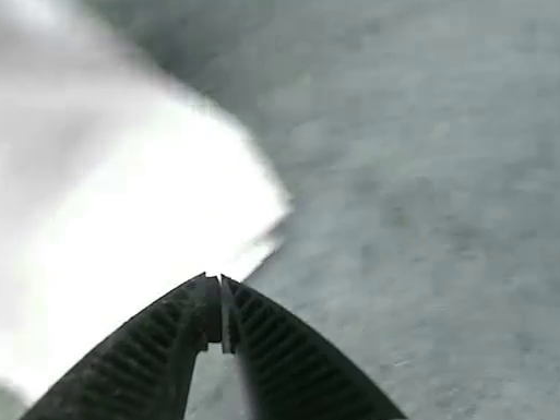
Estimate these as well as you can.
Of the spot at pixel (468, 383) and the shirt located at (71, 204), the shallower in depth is the shirt located at (71, 204).
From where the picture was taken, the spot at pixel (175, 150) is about 204mm away.
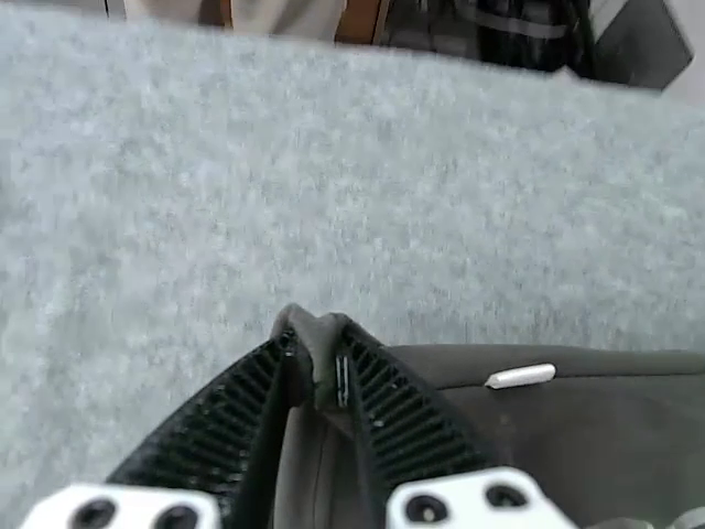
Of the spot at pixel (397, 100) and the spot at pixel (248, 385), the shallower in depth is the spot at pixel (248, 385).
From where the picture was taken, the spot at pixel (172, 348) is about 246mm away.
